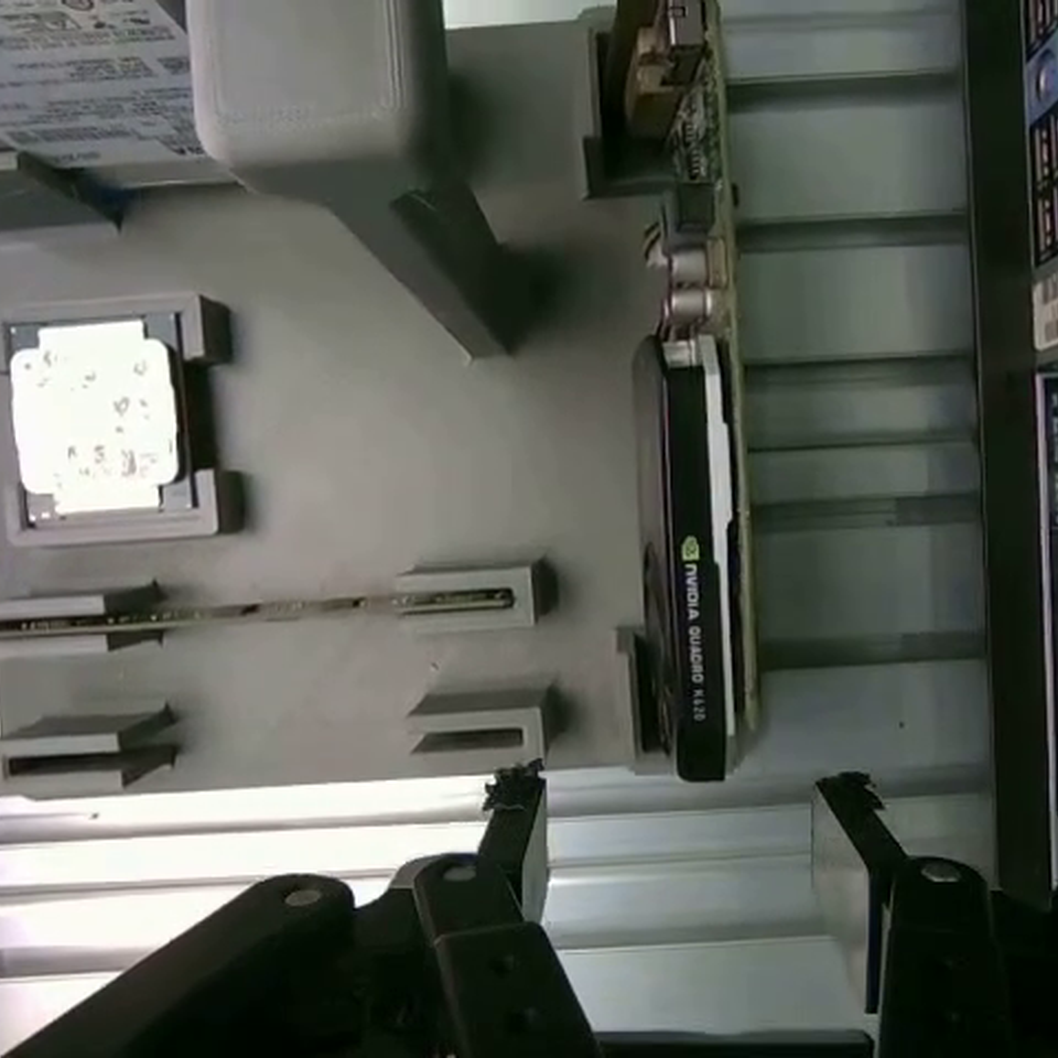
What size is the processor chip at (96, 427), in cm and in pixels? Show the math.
Real span ≈ 5.0 cm
Endpoints: (89, 324), (102, 511)
Span in pixels = √((102 - 89)² + (511 - 324)²) = 187 px
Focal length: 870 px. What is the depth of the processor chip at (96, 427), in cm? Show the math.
Distance = focal length × real span / span in pixels = 870 × 5.0 / 187 = 23.3 cm
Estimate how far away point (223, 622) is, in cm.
22.4
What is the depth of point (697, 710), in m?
0.17
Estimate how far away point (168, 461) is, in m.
0.23
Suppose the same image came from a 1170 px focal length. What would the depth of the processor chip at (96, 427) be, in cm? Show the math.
Distance = focal length × real span / span in pixels = 1170 × 5.0 / 187 = 31.3 cm
